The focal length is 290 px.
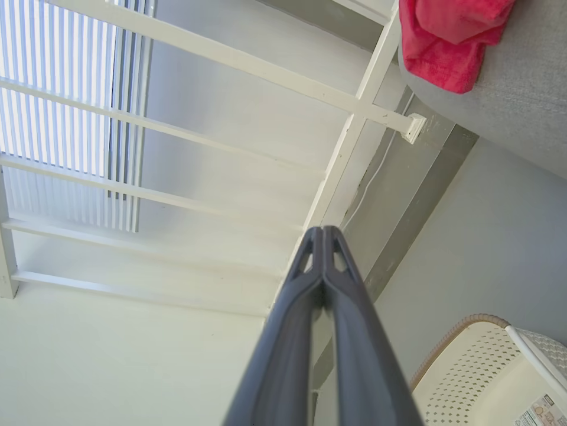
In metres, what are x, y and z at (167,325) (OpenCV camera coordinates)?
(-0.405, 0.393, 1.052)

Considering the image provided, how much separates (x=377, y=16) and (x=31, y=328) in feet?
4.326

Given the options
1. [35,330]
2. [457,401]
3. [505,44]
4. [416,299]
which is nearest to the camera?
[505,44]

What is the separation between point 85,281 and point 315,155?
0.858 m

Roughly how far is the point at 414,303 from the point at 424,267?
0.298ft

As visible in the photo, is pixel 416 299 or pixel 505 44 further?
pixel 416 299

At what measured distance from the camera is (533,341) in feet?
1.047

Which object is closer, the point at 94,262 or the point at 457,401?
the point at 457,401

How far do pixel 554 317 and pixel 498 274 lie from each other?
11.0cm

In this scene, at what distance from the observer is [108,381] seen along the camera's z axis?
0.975 m

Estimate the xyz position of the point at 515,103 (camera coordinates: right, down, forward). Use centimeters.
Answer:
(17.6, -8.3, 20.1)

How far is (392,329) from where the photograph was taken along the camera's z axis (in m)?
0.733

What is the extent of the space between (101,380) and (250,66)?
3.466ft

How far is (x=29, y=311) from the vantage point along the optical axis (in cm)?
95.6

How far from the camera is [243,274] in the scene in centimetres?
113.8

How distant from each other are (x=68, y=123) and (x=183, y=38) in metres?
0.427

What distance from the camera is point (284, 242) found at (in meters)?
1.071

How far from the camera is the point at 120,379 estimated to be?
3.232 ft

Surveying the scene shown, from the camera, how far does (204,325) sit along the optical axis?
3.551 feet

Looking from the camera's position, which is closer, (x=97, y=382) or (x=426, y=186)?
(x=426, y=186)

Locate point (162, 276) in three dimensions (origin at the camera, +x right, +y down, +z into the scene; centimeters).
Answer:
(-42.4, 22.4, 106.1)

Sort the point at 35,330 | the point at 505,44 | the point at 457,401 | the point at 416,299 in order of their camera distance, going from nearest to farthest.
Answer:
the point at 505,44 < the point at 457,401 < the point at 416,299 < the point at 35,330

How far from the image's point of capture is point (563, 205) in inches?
15.69
